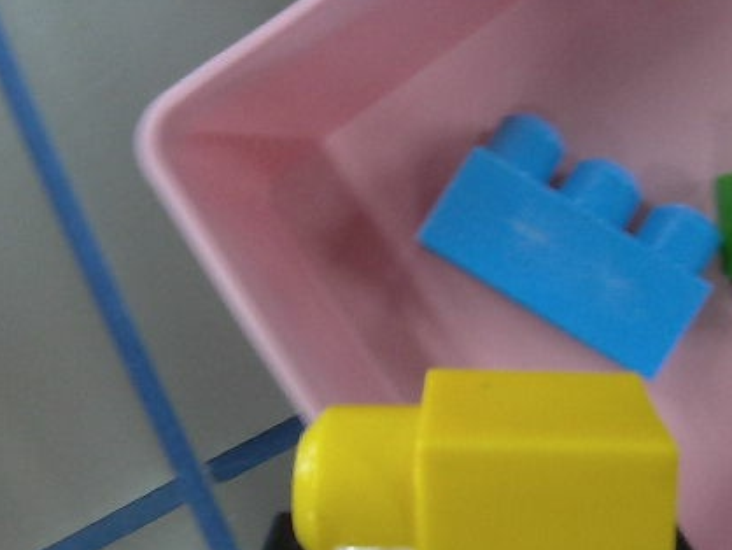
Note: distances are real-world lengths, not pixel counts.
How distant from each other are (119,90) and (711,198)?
9.24 inches

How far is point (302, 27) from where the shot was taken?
219 mm

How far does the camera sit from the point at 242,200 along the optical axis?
285 mm

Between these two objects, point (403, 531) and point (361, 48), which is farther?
point (361, 48)

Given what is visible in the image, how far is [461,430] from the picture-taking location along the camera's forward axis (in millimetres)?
120

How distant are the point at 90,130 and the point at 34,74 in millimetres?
33

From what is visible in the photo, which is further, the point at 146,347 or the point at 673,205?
the point at 146,347

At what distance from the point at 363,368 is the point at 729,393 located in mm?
138

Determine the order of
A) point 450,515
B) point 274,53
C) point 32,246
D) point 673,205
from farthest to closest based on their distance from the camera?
1. point 32,246
2. point 673,205
3. point 274,53
4. point 450,515

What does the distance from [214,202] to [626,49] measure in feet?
0.57

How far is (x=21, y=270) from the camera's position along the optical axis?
0.33 m

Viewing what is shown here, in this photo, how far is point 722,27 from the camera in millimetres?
304

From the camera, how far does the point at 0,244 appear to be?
329 mm

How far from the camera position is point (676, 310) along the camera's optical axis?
0.27m

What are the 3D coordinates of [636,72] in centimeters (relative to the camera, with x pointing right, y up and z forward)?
(10.4, 7.8, 30.6)

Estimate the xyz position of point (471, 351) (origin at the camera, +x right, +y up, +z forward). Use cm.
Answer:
(4.0, -2.9, 30.8)

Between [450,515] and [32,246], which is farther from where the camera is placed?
[32,246]

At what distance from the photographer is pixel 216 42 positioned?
32.3 cm

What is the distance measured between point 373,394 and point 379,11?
13.3 centimetres

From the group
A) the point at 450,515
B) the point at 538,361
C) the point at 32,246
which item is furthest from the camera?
the point at 32,246

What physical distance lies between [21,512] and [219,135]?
177mm

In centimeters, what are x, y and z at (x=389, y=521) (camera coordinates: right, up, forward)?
(0.4, -3.9, 12.9)

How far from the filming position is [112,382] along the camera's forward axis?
323mm
